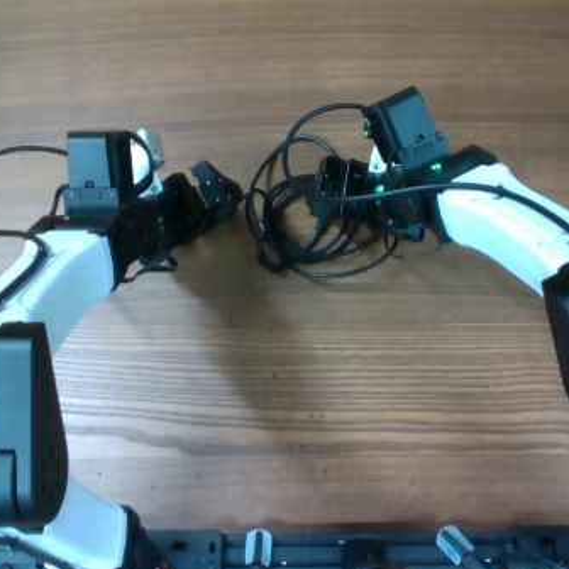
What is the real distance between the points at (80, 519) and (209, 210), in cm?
34.9
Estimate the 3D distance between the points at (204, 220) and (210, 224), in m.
0.012
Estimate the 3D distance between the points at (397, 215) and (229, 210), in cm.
17.6
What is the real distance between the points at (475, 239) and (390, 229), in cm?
21.6
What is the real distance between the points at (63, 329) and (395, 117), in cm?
35.2
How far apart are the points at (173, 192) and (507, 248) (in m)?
0.381
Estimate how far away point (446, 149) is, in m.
0.732
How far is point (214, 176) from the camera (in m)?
0.821
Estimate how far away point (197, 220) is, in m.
0.810
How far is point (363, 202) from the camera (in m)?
0.836
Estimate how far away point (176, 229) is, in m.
0.815
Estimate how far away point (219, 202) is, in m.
0.818
